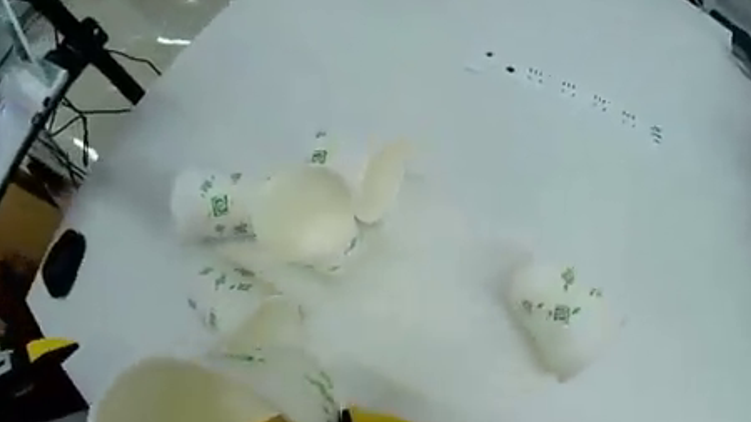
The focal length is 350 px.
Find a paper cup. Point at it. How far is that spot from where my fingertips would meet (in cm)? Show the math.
Where the fingertips would meet: at (365, 381), depth ≈ 12.8 cm
Paper cup: at (209, 200), depth ≈ 28.7 cm
Forward = object depth - fingertip depth = 28.7 - 12.8 = 15.9 cm
Right of the fingertips ≈ -12.1 cm
Down from the fingertips ≈ -8.7 cm
Total distance = √(forward² + right² + down²) = √(15.9² + (-12.1)² + (-8.7)²) = 21.8 cm
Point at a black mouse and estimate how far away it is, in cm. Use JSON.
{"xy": [60, 267], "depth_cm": 36.8}
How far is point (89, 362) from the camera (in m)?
0.330
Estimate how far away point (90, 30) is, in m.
0.395
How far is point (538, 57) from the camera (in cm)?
34.1
